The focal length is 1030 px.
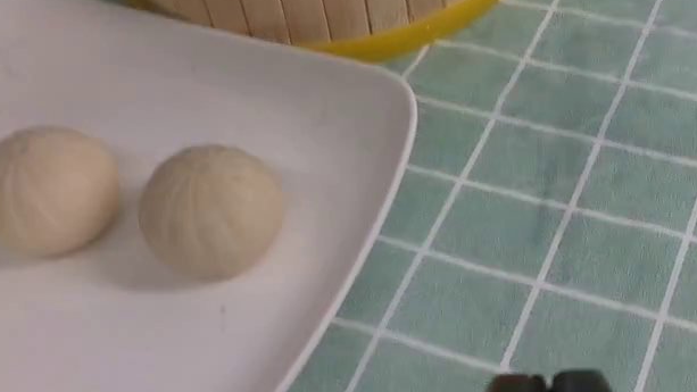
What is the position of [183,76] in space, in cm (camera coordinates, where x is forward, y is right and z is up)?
(48.2, -7.3, 5.4)

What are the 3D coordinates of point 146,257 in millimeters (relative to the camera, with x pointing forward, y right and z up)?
(419, -77, -24)

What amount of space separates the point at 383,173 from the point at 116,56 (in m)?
0.153

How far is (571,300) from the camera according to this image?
0.383 meters

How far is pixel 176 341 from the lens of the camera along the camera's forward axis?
390 mm

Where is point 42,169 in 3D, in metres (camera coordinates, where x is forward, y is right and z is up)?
(0.403, -0.111, 0.010)

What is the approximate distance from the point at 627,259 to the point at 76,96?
256 millimetres

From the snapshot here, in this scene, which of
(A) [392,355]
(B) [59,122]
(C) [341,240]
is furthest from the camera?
(B) [59,122]

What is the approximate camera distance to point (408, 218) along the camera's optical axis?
0.423 metres

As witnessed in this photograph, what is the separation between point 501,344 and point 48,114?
0.232 metres

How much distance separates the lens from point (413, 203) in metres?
0.429

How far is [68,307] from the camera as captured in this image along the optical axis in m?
0.407

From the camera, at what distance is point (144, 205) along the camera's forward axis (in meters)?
0.397

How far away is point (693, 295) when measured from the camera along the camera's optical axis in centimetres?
37.6

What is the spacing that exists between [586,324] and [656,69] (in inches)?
5.79

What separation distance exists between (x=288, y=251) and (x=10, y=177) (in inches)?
4.07

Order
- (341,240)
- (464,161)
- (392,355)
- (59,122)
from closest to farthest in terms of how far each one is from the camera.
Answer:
1. (392,355)
2. (341,240)
3. (464,161)
4. (59,122)

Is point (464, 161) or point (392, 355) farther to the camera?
point (464, 161)

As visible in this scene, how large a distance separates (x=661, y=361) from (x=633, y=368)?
0.034ft

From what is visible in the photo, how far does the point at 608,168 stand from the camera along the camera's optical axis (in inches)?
16.74

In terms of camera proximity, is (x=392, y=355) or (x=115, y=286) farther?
(x=115, y=286)

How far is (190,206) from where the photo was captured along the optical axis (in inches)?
15.09

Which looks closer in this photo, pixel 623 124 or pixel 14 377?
pixel 14 377
